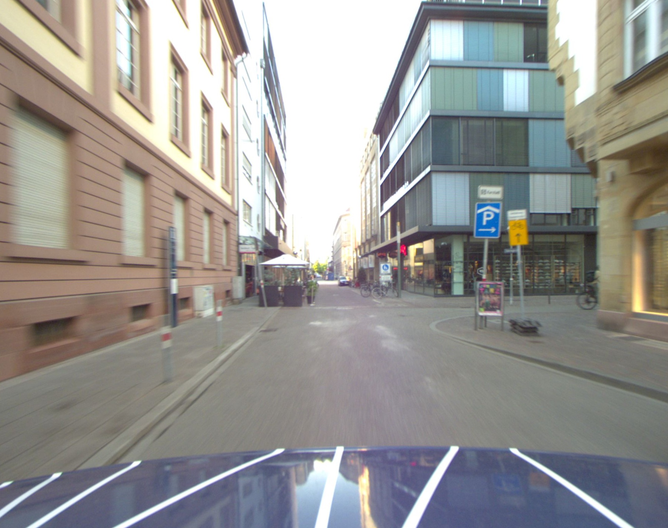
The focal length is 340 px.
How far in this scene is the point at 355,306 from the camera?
16812 mm

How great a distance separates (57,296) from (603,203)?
455 inches

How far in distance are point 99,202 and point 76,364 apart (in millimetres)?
3151

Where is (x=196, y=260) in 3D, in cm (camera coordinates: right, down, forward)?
(-490, -9, 1222)

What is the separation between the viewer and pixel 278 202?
119 feet

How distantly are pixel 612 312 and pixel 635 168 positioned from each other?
3.25 m

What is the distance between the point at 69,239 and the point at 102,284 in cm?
114

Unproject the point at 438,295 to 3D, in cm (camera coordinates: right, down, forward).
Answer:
(623, 192, 1999)

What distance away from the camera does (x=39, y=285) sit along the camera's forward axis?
537cm

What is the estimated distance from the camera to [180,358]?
6612 mm

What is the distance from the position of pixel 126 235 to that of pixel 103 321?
232cm

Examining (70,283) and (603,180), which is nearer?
(70,283)

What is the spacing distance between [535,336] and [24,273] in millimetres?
9795

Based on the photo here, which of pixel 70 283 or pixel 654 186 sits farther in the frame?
pixel 654 186

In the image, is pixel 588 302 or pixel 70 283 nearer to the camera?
pixel 70 283

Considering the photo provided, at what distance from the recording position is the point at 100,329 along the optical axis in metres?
6.73

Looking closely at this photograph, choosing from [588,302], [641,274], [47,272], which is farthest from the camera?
[588,302]

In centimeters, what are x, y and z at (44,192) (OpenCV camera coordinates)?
(-486, -119, 583)

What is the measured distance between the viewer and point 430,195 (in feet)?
66.6

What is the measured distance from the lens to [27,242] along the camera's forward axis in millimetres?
5466

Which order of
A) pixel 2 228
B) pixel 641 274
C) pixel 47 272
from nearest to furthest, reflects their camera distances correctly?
pixel 2 228 → pixel 47 272 → pixel 641 274

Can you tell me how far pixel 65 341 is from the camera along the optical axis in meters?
5.95

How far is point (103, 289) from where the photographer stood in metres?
6.95
